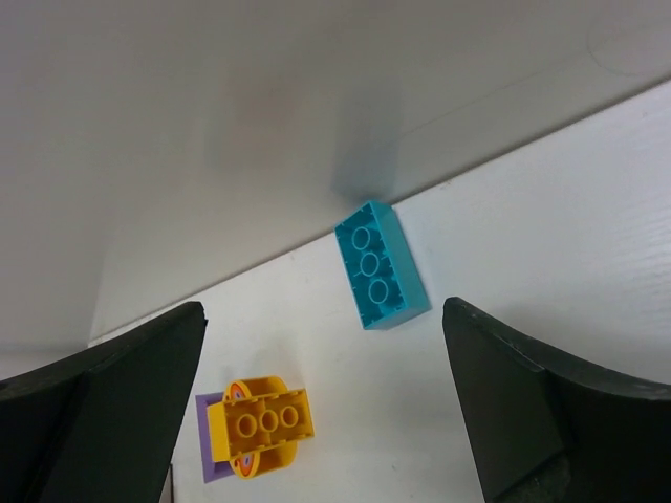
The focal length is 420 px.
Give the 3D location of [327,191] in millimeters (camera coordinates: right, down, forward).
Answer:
(-5, -34, 225)

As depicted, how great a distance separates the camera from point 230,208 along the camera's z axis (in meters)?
0.229

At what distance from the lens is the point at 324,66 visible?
0.437 ft

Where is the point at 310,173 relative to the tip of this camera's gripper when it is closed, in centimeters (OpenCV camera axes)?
(-0.8, -5.9, 5.4)

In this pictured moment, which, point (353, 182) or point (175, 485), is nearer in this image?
point (353, 182)

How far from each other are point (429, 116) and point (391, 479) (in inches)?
7.45

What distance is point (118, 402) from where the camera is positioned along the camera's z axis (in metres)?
0.090

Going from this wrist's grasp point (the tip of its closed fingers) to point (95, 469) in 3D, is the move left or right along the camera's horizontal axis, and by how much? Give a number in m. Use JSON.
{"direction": "left", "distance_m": 0.043}

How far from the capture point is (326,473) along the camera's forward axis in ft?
0.857

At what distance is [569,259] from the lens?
17.5cm

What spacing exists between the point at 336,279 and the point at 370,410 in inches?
3.31

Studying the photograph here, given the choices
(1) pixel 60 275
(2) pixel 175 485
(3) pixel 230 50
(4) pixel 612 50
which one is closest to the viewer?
(3) pixel 230 50

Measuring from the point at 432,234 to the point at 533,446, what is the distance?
153 mm

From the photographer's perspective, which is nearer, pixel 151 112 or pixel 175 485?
pixel 151 112

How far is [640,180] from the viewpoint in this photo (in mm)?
160

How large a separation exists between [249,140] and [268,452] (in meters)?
0.213

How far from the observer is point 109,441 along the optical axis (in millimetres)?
87

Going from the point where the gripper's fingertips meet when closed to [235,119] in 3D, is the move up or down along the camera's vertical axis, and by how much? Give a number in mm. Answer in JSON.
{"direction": "up", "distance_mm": 69}

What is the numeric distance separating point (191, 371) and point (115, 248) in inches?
6.72

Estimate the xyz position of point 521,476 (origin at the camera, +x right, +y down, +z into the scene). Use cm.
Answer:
(3.9, 4.7, 8.7)

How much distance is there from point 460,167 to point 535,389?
154 mm

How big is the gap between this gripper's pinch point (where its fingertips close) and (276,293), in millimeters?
175

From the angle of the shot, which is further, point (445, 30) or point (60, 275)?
point (60, 275)

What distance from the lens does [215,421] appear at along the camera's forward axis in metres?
0.240

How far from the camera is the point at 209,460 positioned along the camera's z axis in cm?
30.0

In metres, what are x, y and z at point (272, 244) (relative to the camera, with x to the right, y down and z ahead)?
(-0.047, -0.007, 0.296)

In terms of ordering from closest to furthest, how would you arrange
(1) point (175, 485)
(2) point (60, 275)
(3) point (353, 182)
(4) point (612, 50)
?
(4) point (612, 50) < (3) point (353, 182) < (2) point (60, 275) < (1) point (175, 485)
